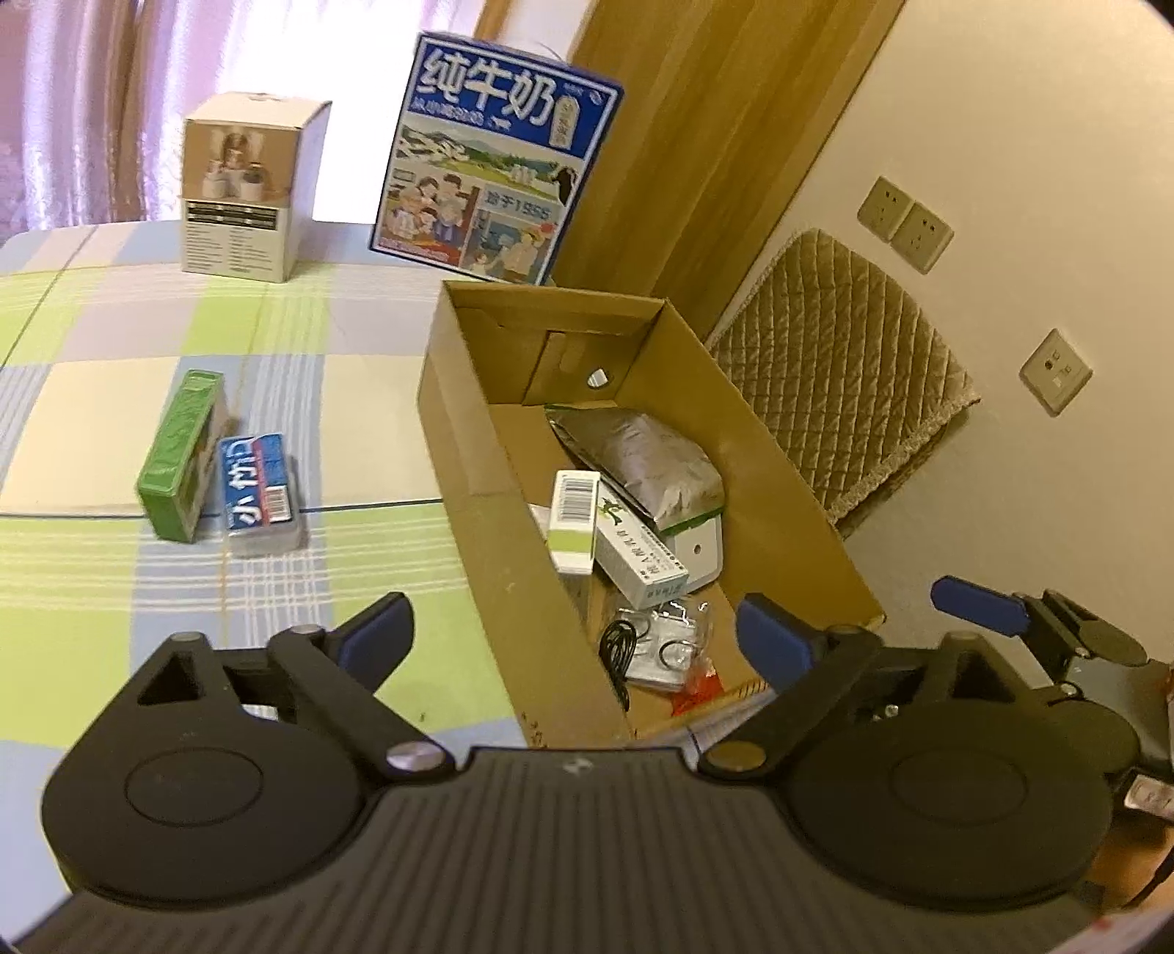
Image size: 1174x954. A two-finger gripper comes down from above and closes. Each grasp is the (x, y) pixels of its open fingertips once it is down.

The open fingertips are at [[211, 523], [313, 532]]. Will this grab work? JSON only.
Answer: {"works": true}

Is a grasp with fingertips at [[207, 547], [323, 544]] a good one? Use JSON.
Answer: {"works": true}

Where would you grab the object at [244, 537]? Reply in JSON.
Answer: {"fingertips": [[211, 525], [311, 513]]}

